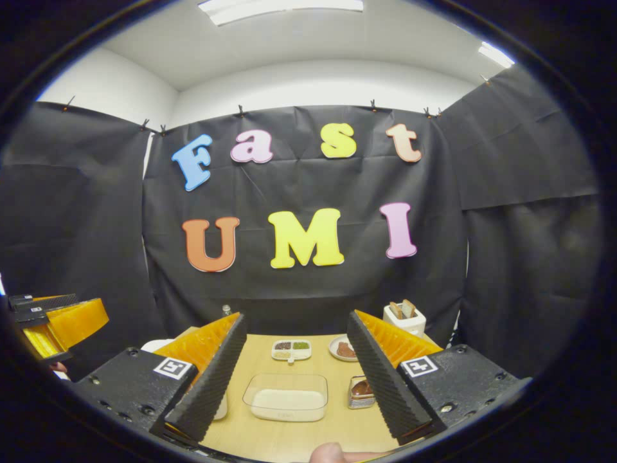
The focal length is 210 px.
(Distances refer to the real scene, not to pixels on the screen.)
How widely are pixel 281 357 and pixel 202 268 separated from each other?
2.086ft

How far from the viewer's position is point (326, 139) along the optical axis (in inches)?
42.77

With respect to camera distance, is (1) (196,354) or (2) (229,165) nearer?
(1) (196,354)

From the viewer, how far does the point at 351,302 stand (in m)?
0.96

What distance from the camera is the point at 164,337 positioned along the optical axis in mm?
831

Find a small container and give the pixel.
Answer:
(362,391)

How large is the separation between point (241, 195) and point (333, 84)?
1.21m

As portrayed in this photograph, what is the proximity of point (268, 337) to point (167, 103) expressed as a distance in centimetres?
187.2

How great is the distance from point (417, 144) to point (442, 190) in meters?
0.38

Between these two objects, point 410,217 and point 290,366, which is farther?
point 410,217

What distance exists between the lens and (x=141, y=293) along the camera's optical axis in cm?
75.8

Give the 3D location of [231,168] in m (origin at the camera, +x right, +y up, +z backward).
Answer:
(-0.413, 0.396, -1.023)

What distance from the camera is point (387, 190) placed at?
105.4cm

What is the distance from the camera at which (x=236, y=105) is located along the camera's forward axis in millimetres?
1098

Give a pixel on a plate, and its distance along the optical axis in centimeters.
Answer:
(333, 350), 69.8 centimeters

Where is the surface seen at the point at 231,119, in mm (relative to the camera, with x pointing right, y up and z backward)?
(-465, 806, -1049)

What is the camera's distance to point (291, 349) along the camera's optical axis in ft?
2.36

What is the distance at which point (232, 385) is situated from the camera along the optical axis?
1.497ft

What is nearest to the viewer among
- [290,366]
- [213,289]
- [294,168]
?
[290,366]
